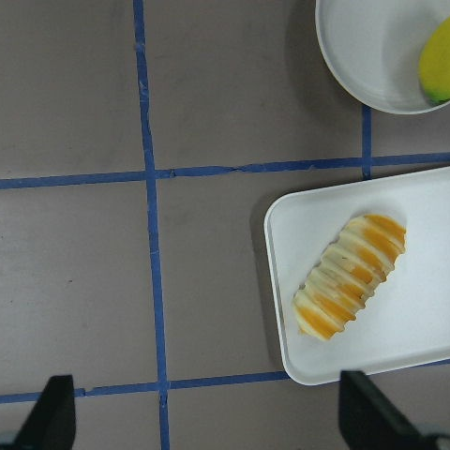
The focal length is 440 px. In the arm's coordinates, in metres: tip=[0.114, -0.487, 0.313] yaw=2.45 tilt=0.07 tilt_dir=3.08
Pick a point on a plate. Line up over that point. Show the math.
Plate: pixel (414, 321)
Going straight down, the gripper lands at: (166, 258)
Offset right in the image: about 0.285 m
Offset up in the image: about -0.081 m
Image right, in the arm's axes = (cos(yaw), sin(yaw)) = (cos(2.45), sin(2.45)) = (-0.770, 0.638)
Image up, in the arm's axes = (-sin(yaw), cos(yaw)) = (-0.638, -0.770)
Move = offset right * image right + offset up * image up = 0.285 * (-0.770, 0.638) + (-0.081) * (-0.638, -0.770) = (-0.168, 0.244) m
Goal = tip + move = (0.114, -0.487) + (-0.168, 0.244) = (-0.054, -0.243) m
Length of the move = sqrt((-0.168)^2 + 0.244^2) = 0.296 m
Lined up to begin with (within 0.02 m)? 0.296 >= 0.02, so no
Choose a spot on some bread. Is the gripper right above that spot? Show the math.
Bread: pixel (355, 262)
Going straight down, the gripper lands at: (166, 258)
Offset right in the image: about 0.191 m
Offset up in the image: about -0.004 m
Image right, in the arm's axes = (cos(yaw), sin(yaw)) = (cos(2.45), sin(2.45)) = (-0.770, 0.638)
Image up, in the arm's axes = (-sin(yaw), cos(yaw)) = (-0.638, -0.770)
Move = offset right * image right + offset up * image up = 0.191 * (-0.770, 0.638) + (-0.004) * (-0.638, -0.770) = (-0.145, 0.125) m
Goal = tip + move = (0.114, -0.487) + (-0.145, 0.125) = (-0.031, -0.362) m
Length of the move = sqrt((-0.145)^2 + 0.125^2) = 0.191 m
Lined up (within 0.02 m)? 0.191 >= 0.02, so no
